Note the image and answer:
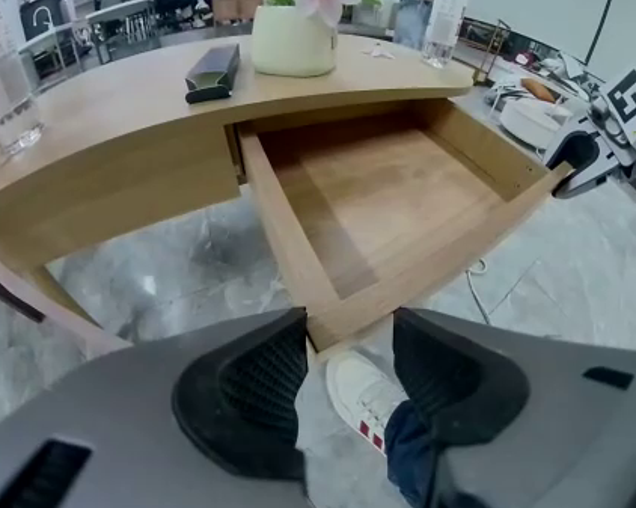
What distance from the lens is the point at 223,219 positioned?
0.694 metres

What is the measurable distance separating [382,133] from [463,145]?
14.4cm

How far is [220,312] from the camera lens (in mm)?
555

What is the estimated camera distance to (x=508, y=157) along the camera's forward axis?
0.815 ft

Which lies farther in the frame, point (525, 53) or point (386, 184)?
point (525, 53)

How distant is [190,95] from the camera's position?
165mm

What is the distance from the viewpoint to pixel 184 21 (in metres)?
1.949

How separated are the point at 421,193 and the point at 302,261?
0.464 feet

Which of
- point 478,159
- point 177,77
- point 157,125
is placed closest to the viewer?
point 157,125

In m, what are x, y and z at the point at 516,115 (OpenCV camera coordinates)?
(1.261, -0.826, 0.941)

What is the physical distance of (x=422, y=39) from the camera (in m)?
1.822

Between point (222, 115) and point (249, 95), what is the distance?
37 mm

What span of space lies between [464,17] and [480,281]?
3598 mm

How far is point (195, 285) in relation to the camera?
58.6 cm

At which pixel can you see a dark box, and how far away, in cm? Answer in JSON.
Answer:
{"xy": [214, 70], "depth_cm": 16.9}

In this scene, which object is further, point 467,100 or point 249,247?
point 467,100

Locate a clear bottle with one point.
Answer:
[442,15]

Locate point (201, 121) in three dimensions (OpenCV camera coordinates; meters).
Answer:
(-0.105, -0.109, 0.167)

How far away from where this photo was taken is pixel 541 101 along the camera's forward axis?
0.987 m
